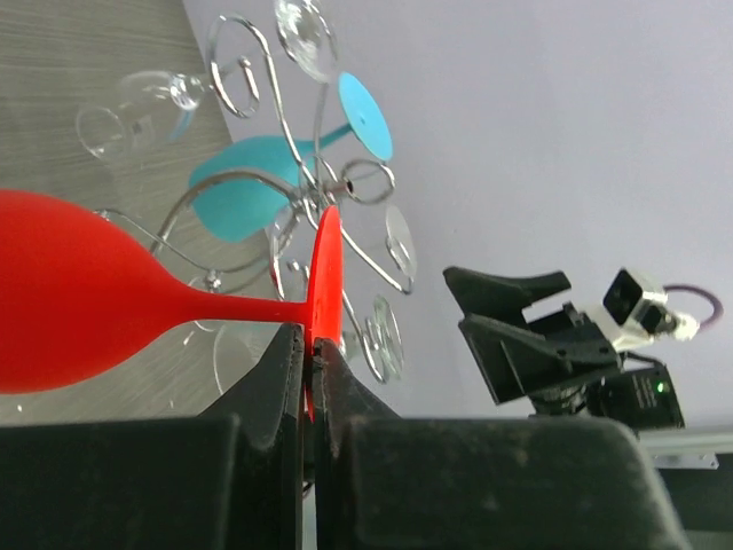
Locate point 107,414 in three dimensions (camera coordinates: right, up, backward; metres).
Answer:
(-0.272, -0.146, -0.494)

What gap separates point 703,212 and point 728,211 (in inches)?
1.17

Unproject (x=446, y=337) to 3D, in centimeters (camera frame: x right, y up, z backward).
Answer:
(14.1, -11.3, -90.9)

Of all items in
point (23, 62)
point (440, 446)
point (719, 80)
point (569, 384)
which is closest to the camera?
point (440, 446)

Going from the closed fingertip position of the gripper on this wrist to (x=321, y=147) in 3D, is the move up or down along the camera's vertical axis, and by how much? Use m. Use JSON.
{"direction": "up", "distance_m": 0.127}

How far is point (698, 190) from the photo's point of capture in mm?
738

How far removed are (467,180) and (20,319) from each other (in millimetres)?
736

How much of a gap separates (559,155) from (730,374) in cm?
43.3

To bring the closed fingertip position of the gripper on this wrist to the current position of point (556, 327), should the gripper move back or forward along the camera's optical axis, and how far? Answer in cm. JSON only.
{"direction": "forward", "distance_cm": 31.8}

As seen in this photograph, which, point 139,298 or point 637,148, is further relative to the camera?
point 637,148

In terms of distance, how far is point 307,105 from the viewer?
0.829 metres

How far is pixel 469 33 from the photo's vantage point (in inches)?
29.18

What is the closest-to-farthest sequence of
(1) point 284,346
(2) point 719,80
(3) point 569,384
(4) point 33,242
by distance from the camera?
(1) point 284,346 < (4) point 33,242 < (3) point 569,384 < (2) point 719,80

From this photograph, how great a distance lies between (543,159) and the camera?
2.536ft

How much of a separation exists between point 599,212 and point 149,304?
759mm

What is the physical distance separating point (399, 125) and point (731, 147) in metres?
0.457

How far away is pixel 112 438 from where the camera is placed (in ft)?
0.103

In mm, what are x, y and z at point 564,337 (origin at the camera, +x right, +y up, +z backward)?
(170, -54, -444)

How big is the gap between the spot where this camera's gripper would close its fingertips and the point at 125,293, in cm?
6.2

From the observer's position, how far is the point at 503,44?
2.411 ft

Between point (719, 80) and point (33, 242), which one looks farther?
point (719, 80)

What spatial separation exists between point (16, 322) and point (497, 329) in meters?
0.334

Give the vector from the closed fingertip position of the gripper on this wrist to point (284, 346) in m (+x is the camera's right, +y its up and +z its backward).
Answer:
(-0.004, 0.001, 0.028)

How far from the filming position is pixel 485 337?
1.320 feet

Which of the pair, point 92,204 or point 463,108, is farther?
point 463,108

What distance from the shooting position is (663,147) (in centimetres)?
73.0

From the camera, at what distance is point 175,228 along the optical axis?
2.155 ft
